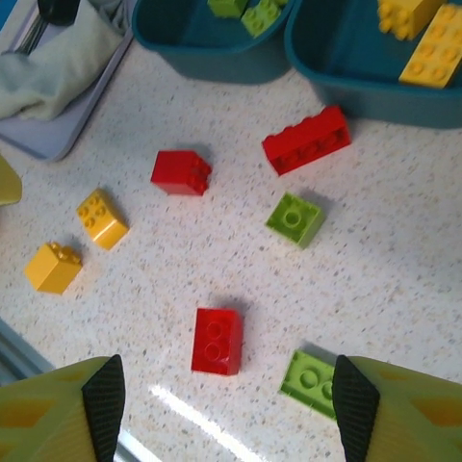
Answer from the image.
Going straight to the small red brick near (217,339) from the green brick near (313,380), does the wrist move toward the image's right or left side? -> left
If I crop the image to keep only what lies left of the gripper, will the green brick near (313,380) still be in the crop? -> no
